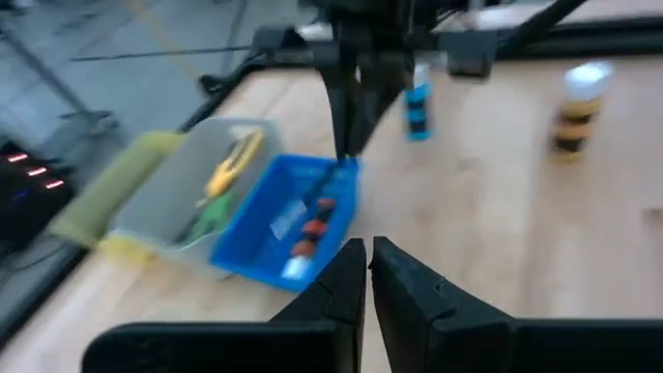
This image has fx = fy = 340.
Next: the spot at (27, 79) or the spot at (379, 51), which is closer to the camera?
The spot at (379, 51)
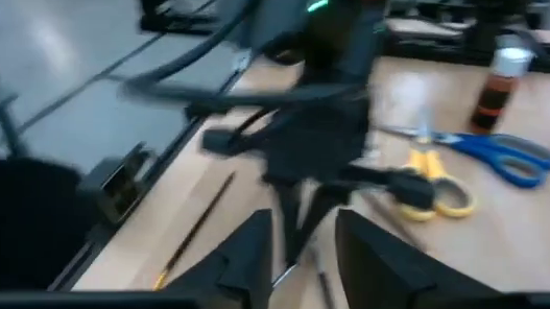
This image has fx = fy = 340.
Next: the spot at (106, 187) or the spot at (525, 113), which is closer to the camera?
The spot at (106, 187)
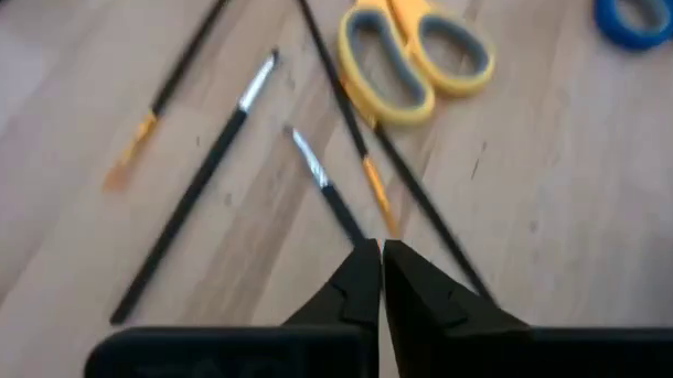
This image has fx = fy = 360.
Next: the spot at (463, 241) or the spot at (453, 25), which is closer to the camera?
The spot at (463, 241)
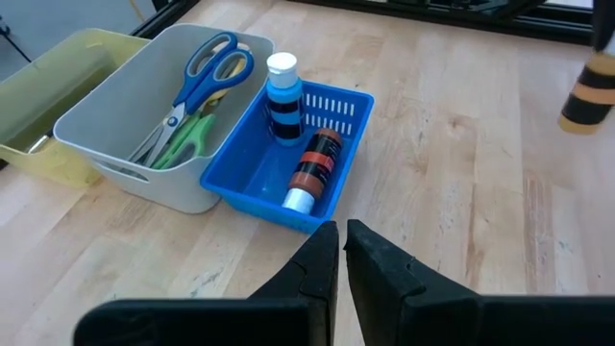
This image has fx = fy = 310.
Next: the spot at (535, 68) or the spot at (131, 19), which is closer to the camera?
The spot at (535, 68)
